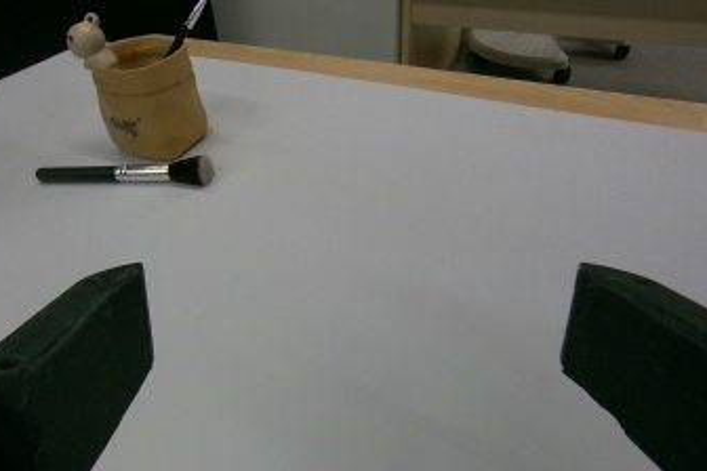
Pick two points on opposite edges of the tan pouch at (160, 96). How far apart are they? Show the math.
True size: about 7.4 cm
Opposite edges: (102, 110), (194, 88)
Apparent size = sqrt((194 - 102)^2 + (110 - 88)^2) = 95 px
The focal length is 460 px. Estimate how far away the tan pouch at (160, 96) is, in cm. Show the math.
Depth = focal length * true size / apparent size = 460 * 7.4 / 95 = 35.8 cm
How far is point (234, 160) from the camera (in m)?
0.365
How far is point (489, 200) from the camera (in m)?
0.299
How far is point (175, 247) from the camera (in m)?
0.294
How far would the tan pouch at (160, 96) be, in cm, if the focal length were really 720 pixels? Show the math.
Depth = focal length * true size / apparent size = 720 * 7.4 / 95 = 56.1 cm
